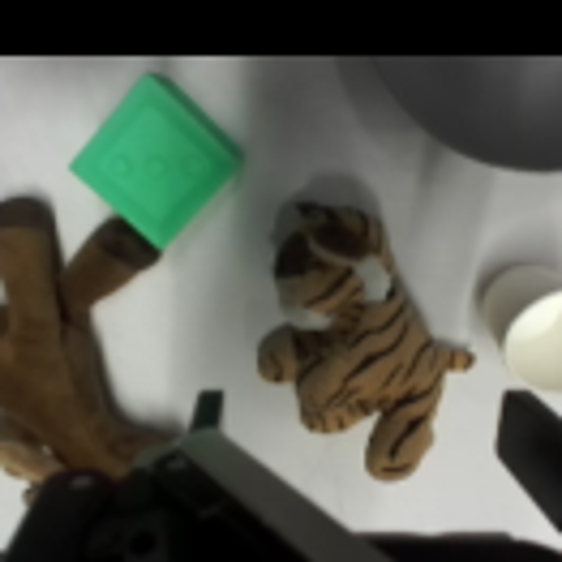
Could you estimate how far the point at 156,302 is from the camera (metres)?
~0.299 metres
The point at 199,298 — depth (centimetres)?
~29.9 centimetres
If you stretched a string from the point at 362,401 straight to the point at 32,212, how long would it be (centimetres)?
~19.7 centimetres
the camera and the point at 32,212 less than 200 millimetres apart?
no
